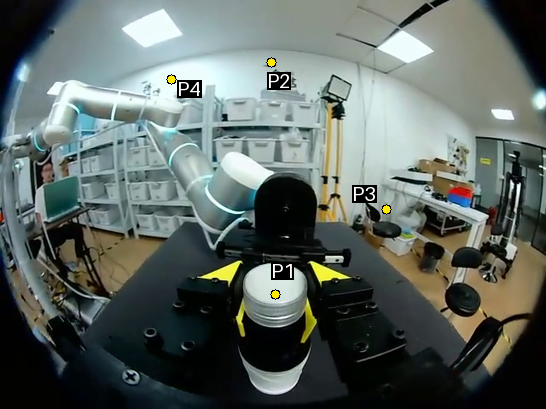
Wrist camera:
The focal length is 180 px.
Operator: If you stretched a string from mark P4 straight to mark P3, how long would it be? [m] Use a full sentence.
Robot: A straight line from mark P4 to mark P3 would be 3.81 m long.
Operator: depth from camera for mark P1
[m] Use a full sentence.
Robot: The camera's distance to mark P1 comes out to 0.09 m.
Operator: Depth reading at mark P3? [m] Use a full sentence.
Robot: Mark P3 has a depth from the camera of 2.47 m.
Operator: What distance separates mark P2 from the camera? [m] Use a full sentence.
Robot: Mark P2 lies at roughly 1.88 m from the camera.
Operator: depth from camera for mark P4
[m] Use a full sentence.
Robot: The depth of mark P4 is 1.81 m.
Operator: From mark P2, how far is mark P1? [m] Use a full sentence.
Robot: Mark P2 and mark P1 sit about 2.61 m from each other.
